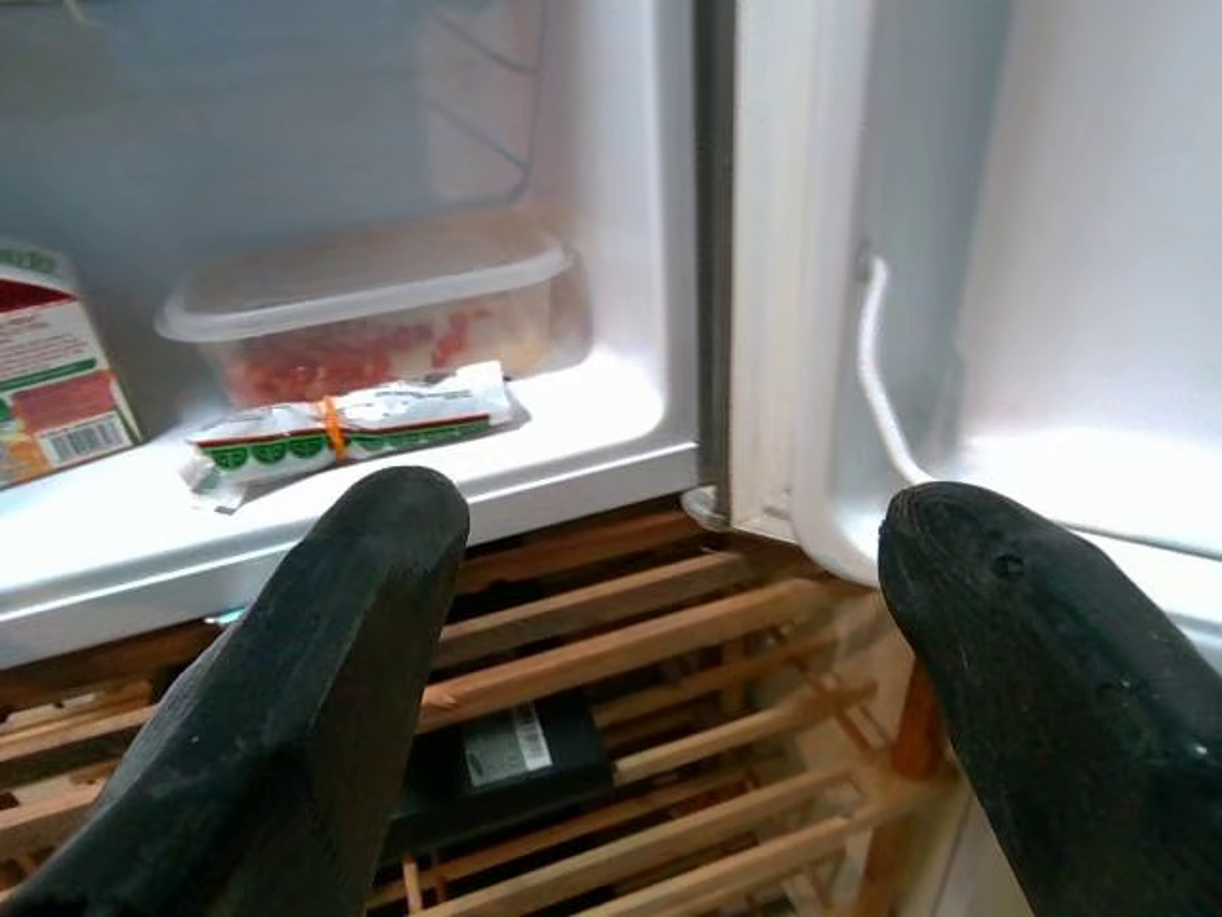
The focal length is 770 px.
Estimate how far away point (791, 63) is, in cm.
19.3
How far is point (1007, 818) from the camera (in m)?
0.076
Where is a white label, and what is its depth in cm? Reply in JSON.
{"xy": [506, 744], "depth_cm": 41.7}
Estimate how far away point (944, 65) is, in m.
0.182
